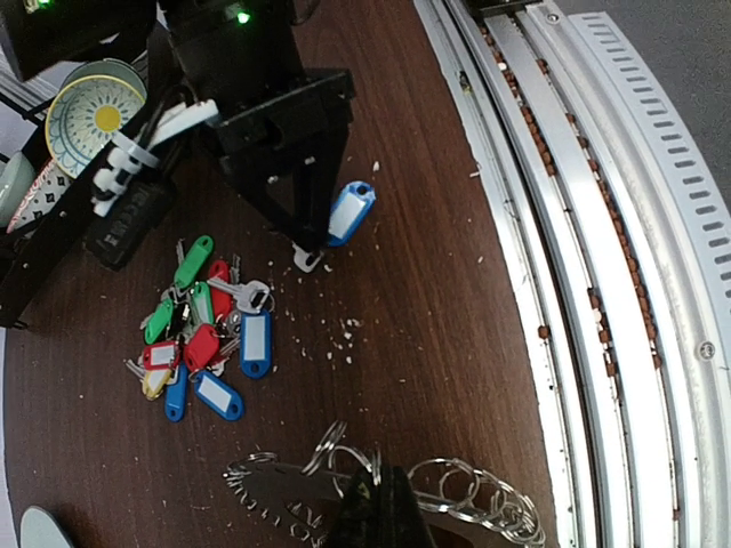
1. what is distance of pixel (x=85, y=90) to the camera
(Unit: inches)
11
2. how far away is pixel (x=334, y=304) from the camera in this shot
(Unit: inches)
10
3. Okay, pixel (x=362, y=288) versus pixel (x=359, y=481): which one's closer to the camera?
pixel (x=359, y=481)
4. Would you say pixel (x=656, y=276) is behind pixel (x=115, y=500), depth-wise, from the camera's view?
Nope
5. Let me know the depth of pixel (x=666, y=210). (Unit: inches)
7
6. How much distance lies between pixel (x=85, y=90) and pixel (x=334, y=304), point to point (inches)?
14
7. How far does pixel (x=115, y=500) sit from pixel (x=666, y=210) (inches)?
19
